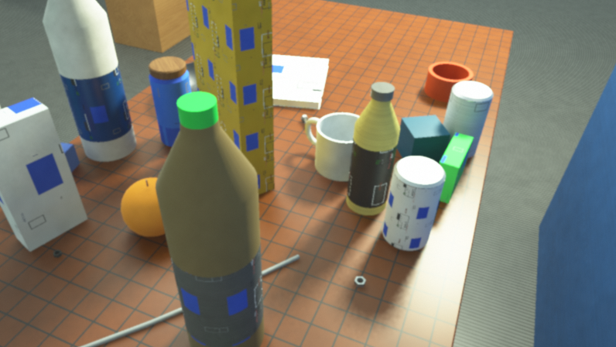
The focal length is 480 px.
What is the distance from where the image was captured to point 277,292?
0.608m

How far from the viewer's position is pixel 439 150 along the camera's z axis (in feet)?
2.660

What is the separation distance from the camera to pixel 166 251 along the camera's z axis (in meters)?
0.655

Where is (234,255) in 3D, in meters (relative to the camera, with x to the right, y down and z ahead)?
(-0.066, 0.072, 0.420)

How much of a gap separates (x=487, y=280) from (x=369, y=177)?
960 millimetres

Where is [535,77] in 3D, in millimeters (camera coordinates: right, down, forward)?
(1201, -507, 2547)

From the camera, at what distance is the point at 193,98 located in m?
0.369

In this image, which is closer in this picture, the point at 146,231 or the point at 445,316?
the point at 445,316

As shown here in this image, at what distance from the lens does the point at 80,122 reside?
0.765m

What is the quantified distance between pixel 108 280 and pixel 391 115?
430mm

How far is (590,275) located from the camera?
3.315 feet

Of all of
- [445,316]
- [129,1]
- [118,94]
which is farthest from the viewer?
[129,1]

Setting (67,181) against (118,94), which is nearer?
(67,181)

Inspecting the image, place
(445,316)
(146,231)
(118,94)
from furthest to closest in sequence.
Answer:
(118,94) > (146,231) > (445,316)

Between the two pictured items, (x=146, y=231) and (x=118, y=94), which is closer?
(x=146, y=231)

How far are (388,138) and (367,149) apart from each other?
32 millimetres

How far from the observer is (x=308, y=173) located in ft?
2.633

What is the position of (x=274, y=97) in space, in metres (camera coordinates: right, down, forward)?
(-0.068, -0.154, 0.965)

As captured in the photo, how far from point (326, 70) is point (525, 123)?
1.430 meters

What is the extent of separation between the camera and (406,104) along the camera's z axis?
99.1 cm

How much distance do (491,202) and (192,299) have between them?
150.5 cm

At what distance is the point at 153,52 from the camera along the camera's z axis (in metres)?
2.652

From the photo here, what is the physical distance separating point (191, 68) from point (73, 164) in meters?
0.345
